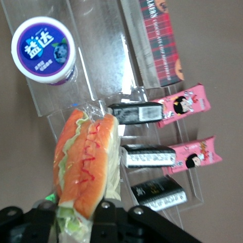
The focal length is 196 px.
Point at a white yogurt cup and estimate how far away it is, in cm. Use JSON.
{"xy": [43, 50], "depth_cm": 16.6}
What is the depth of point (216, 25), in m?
0.42
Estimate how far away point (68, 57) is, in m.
0.17
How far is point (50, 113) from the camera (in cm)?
25.9
